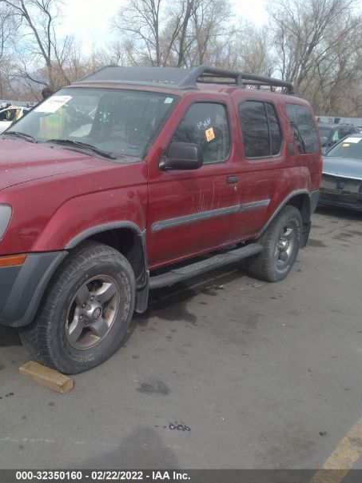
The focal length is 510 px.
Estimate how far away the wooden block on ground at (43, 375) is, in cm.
325.6
